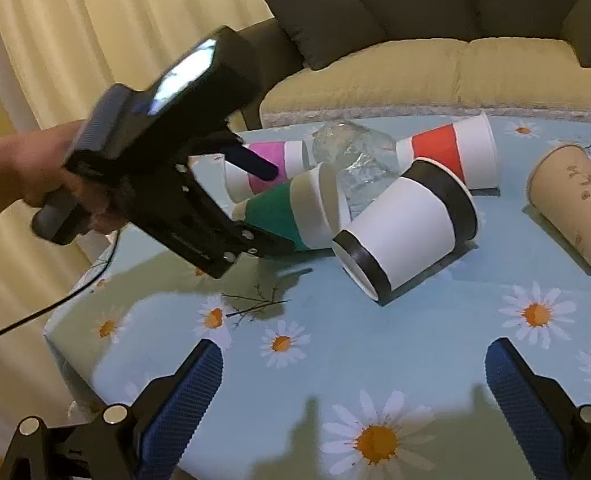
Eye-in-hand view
the point at (532, 360) camera depth	6.4 inches
front-most of the point at (201, 160), the point at (565, 423)	The point at (565, 423)
the point at (283, 474) depth estimate	6.7 inches
the point at (230, 463) distance from viewpoint	7.3 inches
measured depth of the point at (390, 122)	18.6 inches
depth at the point at (86, 290)	16.3 inches
